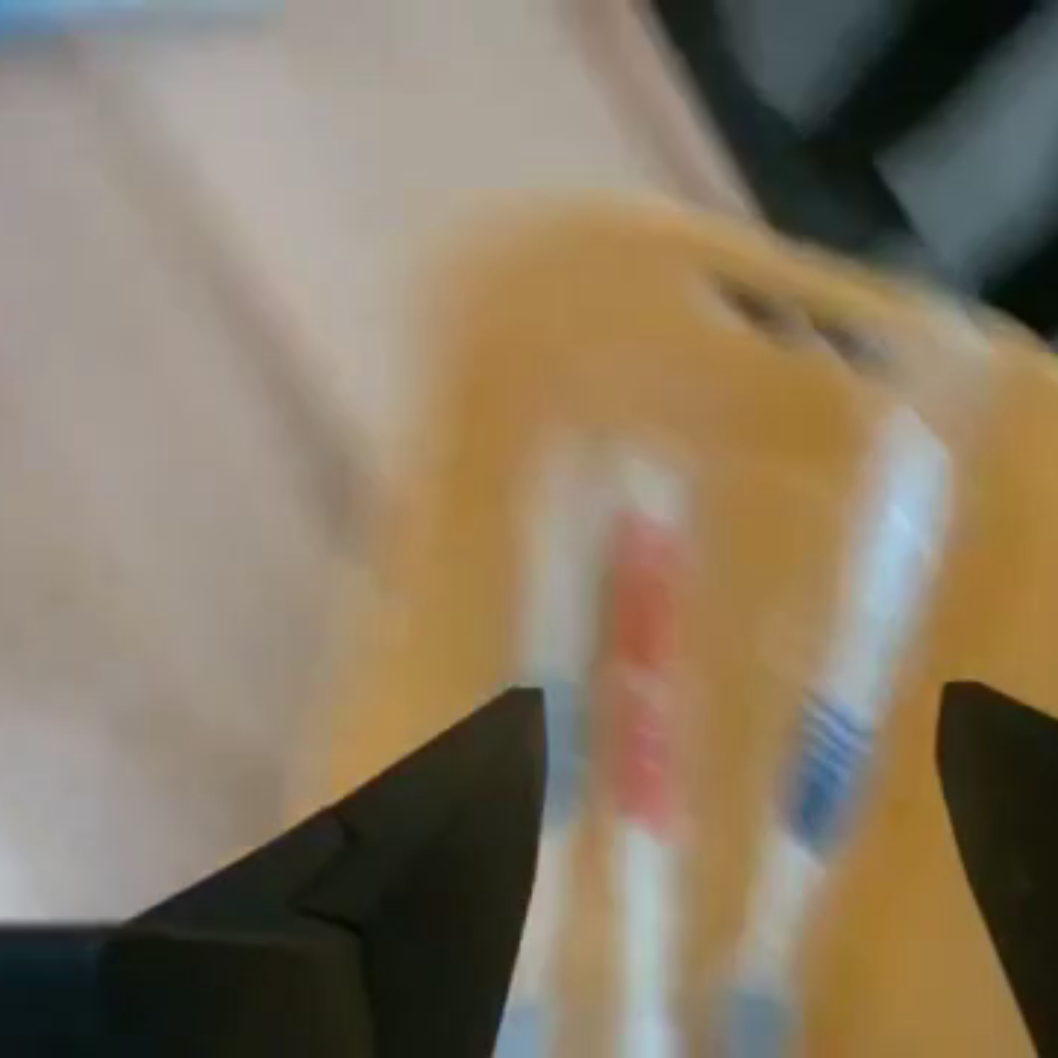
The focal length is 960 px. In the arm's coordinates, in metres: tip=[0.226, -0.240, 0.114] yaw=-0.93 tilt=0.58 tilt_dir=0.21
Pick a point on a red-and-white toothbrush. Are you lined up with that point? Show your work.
Red-and-white toothbrush: pixel (639, 692)
Going straight down, the gripper lands at: (584, 705)
Error right in the picture ≈ 0.013 m
Error up in the picture ≈ 0.003 m
Picture right, in the arm's axes = (cos(yaw), sin(yaw)) = (cos(-0.93), sin(-0.93)) = (0.598, -0.802)
Picture up, in the arm's axes = (-sin(yaw), cos(yaw)) = (0.802, 0.598)
Move = error right × picture right + error up × picture up = 0.013 × (0.598, -0.802) + 0.003 × (0.802, 0.598) = (0.010, -0.009) m
New position = tip + move = (0.226, -0.240) + (0.010, -0.009) = (0.236, -0.249) m
Length of the move = √(0.010² + (-0.009)²) = 0.013 m
Lined up (within 0.02 m)? 0.013 < 0.02, so yes
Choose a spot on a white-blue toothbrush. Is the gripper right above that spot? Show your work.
White-blue toothbrush: pixel (853, 692)
Going straight down, the gripper lands at: (584, 705)
Error right in the picture ≈ 0.057 m
Error up in the picture ≈ 0.003 m
Picture right, in the arm's axes = (cos(yaw), sin(yaw)) = (cos(-0.93), sin(-0.93)) = (0.598, -0.802)
Picture up, in the arm's axes = (-sin(yaw), cos(yaw)) = (0.802, 0.598)
Move = error right × picture right + error up × picture up = 0.057 × (0.598, -0.802) + 0.003 × (0.802, 0.598) = (0.036, -0.044) m
New position = tip + move = (0.226, -0.240) + (0.036, -0.044) = (0.262, -0.284) m
Length of the move = √(0.036² + (-0.044)²) = 0.057 m
Lined up (within 0.02 m)? 0.057 ≥ 0.02, so no
